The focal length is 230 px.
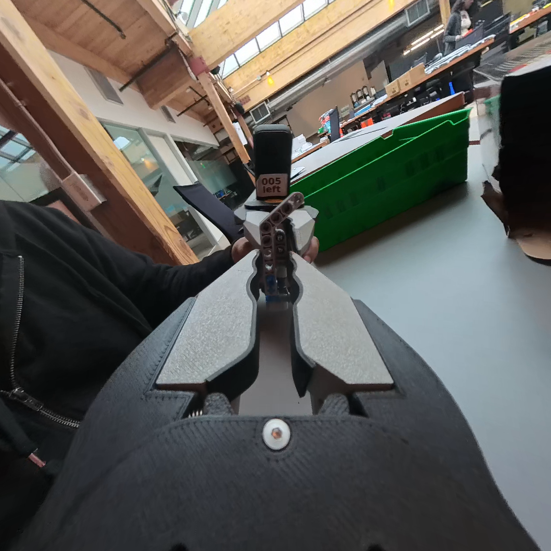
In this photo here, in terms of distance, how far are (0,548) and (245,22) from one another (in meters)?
5.759

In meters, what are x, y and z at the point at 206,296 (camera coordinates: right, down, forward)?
(-0.029, 0.009, 0.096)

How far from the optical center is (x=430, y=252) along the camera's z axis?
27.6cm

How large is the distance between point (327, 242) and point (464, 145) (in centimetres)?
24.5

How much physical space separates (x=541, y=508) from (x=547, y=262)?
186 millimetres

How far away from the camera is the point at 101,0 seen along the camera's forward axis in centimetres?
282.2

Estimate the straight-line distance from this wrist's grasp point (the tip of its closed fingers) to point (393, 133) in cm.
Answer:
54.1

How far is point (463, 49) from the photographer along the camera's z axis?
2.358 meters

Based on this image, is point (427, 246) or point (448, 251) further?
point (427, 246)

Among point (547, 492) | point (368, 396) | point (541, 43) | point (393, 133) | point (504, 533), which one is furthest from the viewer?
point (393, 133)

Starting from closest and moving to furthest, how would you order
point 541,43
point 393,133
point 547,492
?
1. point 547,492
2. point 541,43
3. point 393,133

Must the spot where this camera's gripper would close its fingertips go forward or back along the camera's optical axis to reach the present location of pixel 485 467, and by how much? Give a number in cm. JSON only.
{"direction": "back", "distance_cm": 10.4}

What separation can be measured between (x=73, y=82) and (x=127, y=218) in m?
3.587

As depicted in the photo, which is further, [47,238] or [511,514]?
[47,238]

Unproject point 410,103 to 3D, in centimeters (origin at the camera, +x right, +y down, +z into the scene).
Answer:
(188.0, -239.4, 321.1)

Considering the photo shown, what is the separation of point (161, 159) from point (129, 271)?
4.678 metres

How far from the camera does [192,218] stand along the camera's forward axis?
4.579 metres

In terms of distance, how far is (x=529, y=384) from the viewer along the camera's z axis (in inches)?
5.36

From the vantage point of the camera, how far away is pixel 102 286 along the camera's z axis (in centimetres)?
32.2

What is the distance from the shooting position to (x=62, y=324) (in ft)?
0.858

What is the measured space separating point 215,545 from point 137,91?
6.054 m

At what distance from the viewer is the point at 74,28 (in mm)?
2937

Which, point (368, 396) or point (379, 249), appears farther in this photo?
point (379, 249)

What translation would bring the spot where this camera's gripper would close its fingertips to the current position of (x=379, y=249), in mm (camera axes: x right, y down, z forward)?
(152, -23, 183)

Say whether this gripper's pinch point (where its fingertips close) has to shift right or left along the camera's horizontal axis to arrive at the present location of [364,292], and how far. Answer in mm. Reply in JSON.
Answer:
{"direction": "right", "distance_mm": 106}

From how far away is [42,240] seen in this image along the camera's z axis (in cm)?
30.4

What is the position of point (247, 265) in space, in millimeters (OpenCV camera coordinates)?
(-14, -5, 117)
